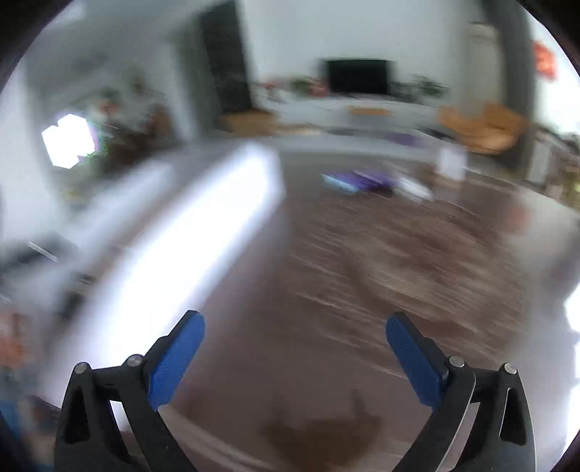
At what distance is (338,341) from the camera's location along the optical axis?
0.547ft

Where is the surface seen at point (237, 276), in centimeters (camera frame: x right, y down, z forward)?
(-6.0, 2.9, 23.6)

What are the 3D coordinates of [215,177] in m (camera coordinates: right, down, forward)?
(-0.086, -0.081, 0.233)

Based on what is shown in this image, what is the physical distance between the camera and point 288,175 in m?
0.389

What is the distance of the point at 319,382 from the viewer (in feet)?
0.475

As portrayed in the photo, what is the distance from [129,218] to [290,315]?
15.27 inches

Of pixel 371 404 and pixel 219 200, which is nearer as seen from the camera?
pixel 371 404

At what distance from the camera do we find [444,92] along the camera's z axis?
5.811 ft

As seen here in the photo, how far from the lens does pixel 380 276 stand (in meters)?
0.204

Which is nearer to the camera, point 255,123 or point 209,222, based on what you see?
point 209,222

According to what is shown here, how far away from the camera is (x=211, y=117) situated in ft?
10.755

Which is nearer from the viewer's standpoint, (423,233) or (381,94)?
(423,233)

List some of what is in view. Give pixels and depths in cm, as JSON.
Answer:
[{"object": "box wall", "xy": [203, 225], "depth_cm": 23.4}, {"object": "table", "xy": [326, 291], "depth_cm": 20.4}]

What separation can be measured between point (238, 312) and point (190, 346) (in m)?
0.117

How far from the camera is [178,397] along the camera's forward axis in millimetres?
147

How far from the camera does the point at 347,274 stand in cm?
21.3

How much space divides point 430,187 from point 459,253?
14.6 cm

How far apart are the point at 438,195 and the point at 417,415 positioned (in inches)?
11.82
